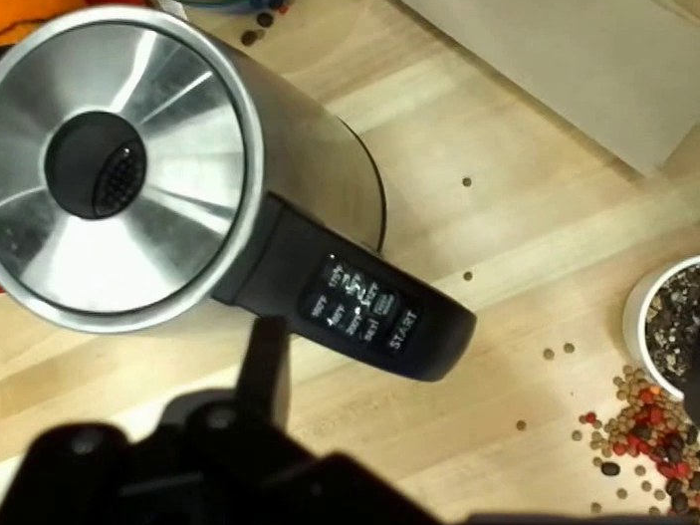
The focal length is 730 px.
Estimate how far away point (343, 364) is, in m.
0.473
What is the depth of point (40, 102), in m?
0.257
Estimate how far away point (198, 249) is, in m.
0.253
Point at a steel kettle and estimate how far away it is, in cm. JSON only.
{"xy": [169, 184], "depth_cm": 25.4}
